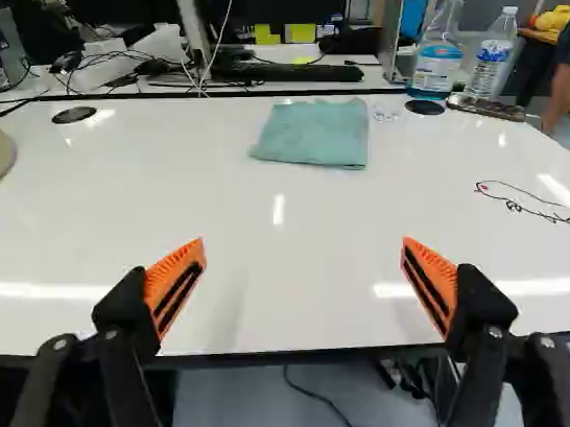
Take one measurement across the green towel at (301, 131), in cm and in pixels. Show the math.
True span ≈ 20.7 cm
Edge pixels: (261, 130), (367, 133)
Span in pixels = √((367 - 261)² + (133 - 130)²) = 106 px
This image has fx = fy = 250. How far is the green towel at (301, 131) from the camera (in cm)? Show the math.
Distance = focal length × true span / span in pixels = 250 × 20.7 / 106 = 48.8 cm
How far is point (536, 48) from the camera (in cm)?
187.3
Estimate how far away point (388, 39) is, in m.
0.74
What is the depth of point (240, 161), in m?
0.41
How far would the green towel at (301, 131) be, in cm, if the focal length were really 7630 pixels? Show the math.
Distance = focal length × true span / span in pixels = 7630 × 20.7 / 106 = 1490.0 cm
